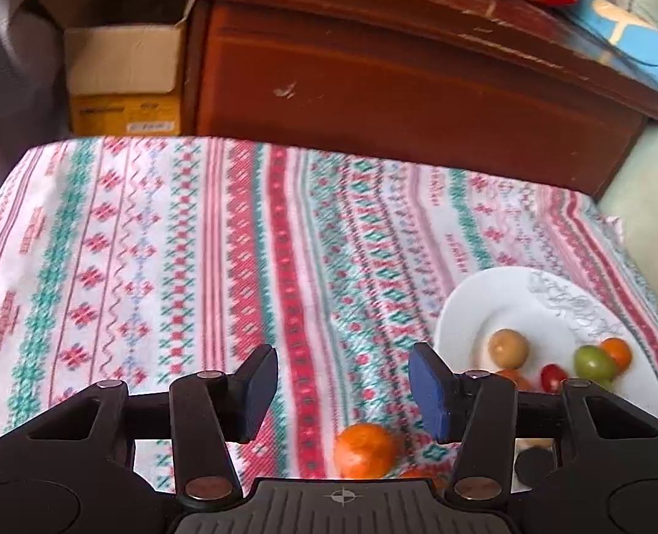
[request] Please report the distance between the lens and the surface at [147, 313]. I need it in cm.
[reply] 25.3 cm
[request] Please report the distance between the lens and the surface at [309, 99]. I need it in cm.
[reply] 33.5 cm
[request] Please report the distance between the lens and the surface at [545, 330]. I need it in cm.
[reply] 31.8 cm
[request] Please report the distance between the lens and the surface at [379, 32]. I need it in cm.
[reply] 29.7 cm
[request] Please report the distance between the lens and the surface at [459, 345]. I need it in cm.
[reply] 27.9 cm
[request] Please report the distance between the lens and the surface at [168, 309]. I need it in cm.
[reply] 25.9 cm
